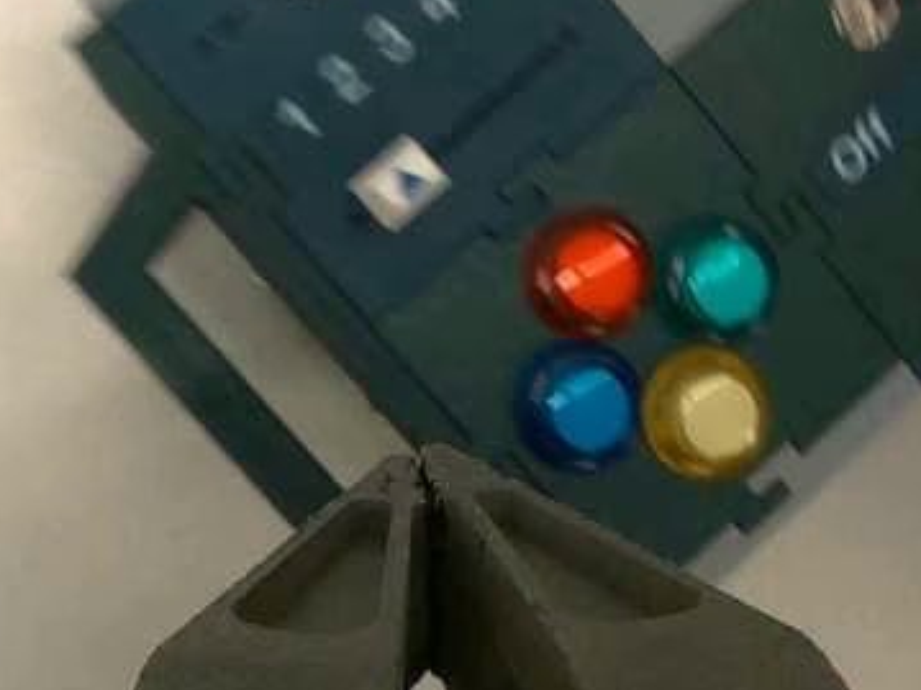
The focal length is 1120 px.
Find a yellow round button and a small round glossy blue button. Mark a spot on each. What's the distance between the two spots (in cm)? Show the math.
Yellow round button: pixel (706, 406), depth ≈ 27.7 cm
Small round glossy blue button: pixel (570, 406), depth ≈ 27.1 cm
Offset across the image ≈ 3.5 cm
Depth offset = 27.7 − 27.1 = 0.6 cm
Distance = √(offset across the image² + depth offset²) = √(3.5² + 0.6²) = 3.6 cm
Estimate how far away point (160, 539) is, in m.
0.35
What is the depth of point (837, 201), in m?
0.29
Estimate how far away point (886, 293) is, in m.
0.29
